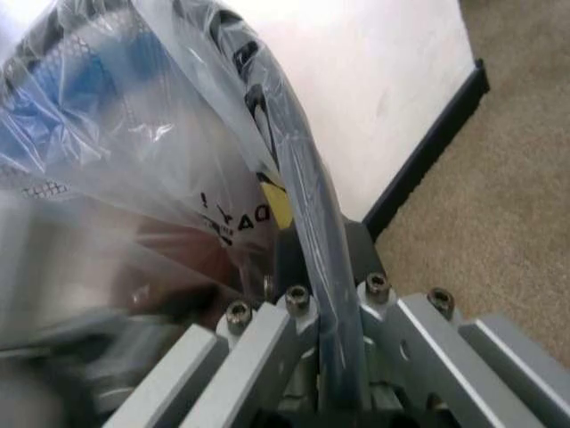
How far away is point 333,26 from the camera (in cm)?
40.0

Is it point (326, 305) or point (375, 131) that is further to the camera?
point (375, 131)

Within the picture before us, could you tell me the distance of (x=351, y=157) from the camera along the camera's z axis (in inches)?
18.89

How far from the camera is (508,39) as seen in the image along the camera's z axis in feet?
1.773

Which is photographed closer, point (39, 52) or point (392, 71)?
point (39, 52)

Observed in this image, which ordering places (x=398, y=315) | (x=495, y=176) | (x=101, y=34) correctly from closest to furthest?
(x=398, y=315)
(x=101, y=34)
(x=495, y=176)

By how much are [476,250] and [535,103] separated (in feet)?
0.687

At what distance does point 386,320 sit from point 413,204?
49.6 centimetres

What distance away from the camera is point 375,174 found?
1.670 ft

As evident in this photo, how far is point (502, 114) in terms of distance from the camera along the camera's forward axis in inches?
19.20

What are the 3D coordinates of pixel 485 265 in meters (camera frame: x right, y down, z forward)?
(0.293, 0.052, 0.412)

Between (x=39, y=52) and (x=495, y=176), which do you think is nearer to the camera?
(x=39, y=52)

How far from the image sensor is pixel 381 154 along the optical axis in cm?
49.9

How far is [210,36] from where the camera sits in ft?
0.342

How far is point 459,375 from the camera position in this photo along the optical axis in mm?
60

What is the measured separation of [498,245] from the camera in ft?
1.354

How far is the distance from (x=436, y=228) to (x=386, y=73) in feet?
0.692

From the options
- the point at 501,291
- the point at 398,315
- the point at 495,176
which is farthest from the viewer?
the point at 495,176

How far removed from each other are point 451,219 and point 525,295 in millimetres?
132

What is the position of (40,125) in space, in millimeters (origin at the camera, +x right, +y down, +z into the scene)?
(-122, -35, 144)

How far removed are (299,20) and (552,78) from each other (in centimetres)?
41.7

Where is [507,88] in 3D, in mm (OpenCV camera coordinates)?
(395, -169, 501)

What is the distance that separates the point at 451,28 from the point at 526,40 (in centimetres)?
17.3
